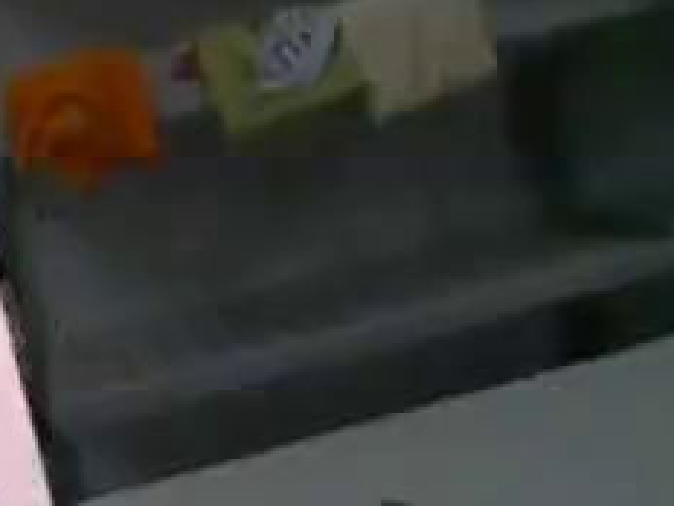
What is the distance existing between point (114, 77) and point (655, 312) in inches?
39.73

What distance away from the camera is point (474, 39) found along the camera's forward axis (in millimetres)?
1324

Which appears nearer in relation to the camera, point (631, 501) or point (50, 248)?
point (631, 501)

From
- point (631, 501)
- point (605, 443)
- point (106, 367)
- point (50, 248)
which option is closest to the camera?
point (631, 501)

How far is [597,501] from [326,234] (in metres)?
1.131

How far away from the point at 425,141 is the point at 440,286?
0.374 meters

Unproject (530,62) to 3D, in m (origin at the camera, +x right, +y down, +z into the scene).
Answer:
(0.304, -0.311, 1.692)

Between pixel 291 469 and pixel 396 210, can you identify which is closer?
pixel 291 469

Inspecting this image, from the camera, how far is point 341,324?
131.7 centimetres

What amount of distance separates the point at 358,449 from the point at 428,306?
0.652 metres

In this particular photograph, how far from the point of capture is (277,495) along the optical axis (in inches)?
25.13

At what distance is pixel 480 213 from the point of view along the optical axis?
1.760 meters

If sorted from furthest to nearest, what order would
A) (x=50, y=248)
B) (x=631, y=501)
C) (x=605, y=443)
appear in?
(x=50, y=248) → (x=605, y=443) → (x=631, y=501)

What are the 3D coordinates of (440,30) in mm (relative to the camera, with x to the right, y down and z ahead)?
(125, -287, 1308)

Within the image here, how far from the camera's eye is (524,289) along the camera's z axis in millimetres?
1358

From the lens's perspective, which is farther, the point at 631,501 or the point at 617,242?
the point at 617,242

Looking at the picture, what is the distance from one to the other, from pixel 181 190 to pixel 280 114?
401 mm

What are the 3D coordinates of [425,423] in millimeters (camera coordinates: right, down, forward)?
(61, 124, 725)

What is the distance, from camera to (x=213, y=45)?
1.215 m

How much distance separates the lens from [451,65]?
51.67 inches

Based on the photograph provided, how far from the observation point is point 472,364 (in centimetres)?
174.5

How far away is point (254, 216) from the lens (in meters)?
1.621

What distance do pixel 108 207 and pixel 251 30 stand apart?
0.452m
